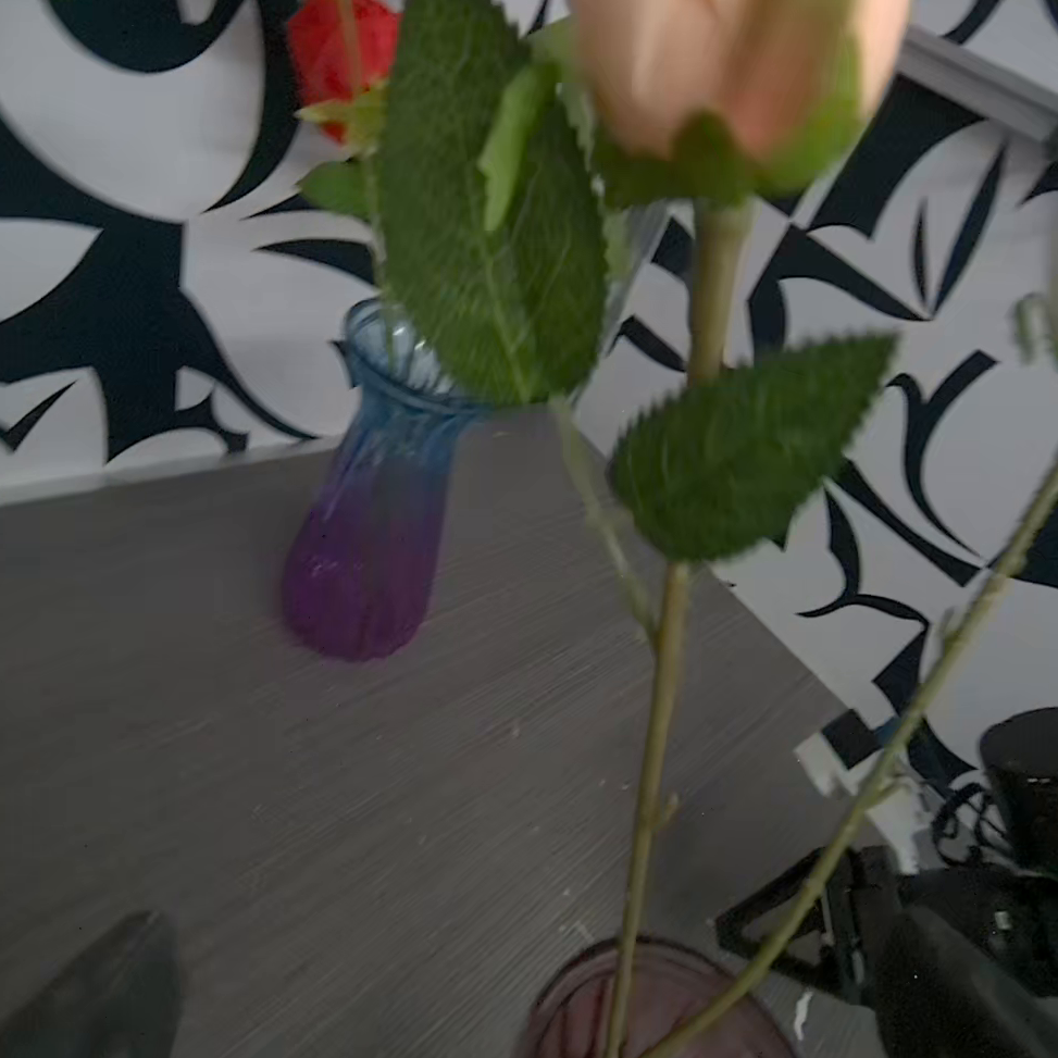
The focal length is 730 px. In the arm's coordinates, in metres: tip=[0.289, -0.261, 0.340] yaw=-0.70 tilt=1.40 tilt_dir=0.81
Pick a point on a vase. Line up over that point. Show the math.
Vase: pixel (358, 572)
Going straight down, the gripper lands: below the picture
Offset right in the picture ≈ -0.024 m
Offset up in the picture ≈ 0.329 m
Picture right, in the arm's axes = (cos(yaw), sin(yaw)) = (cos(-0.70), sin(-0.70)) = (0.765, -0.644)
Picture up, in the arm's axes = (-sin(yaw), cos(yaw)) = (0.644, 0.765)
Move = offset right × picture right + offset up × picture up = -0.024 × (0.765, -0.644) + 0.329 × (0.644, 0.765) = (0.194, 0.267) m
Target = tip + move = (0.289, -0.261) + (0.194, 0.267) = (0.483, 0.006) m
Distance to move = √(0.194² + 0.267²) = 0.330 m
Lined up to begin with (within 0.02 m)? 0.330 ≥ 0.02, so no
